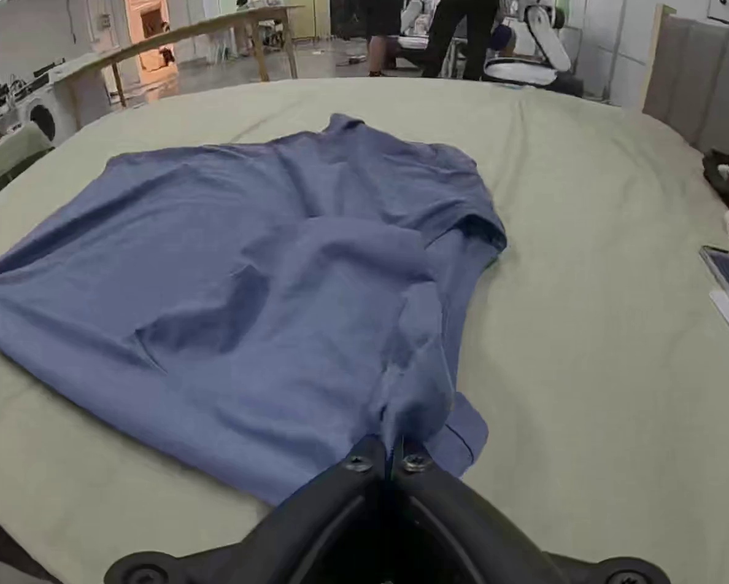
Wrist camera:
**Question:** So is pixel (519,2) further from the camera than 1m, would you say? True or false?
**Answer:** true

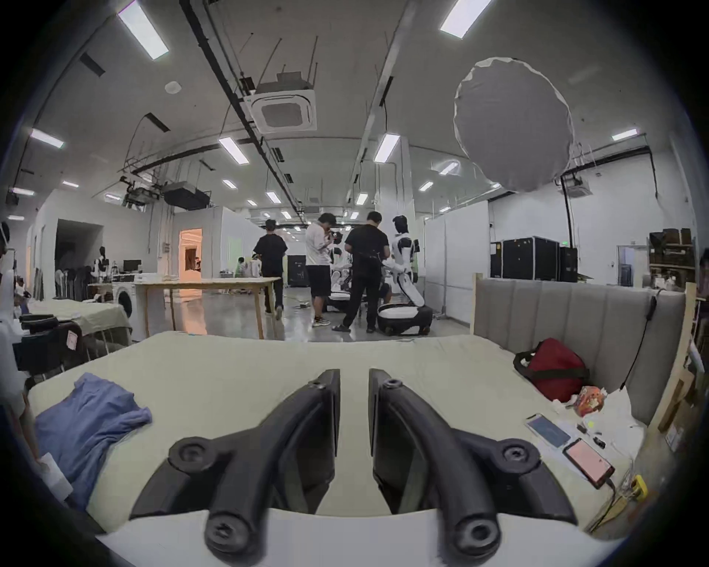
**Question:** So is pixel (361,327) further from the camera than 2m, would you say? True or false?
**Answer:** true

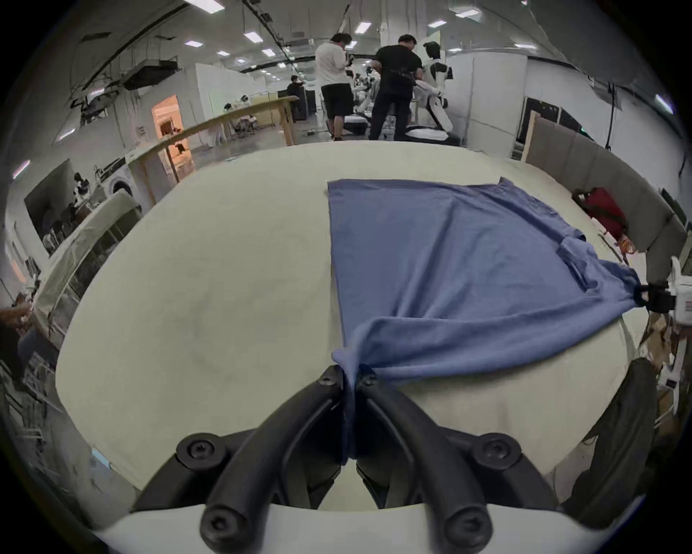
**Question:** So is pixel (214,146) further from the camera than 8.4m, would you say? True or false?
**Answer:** false

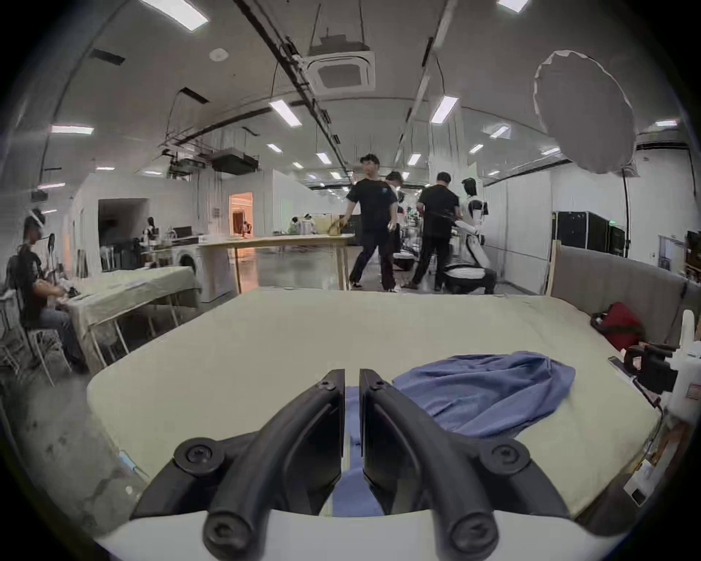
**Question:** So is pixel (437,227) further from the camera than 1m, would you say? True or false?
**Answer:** true

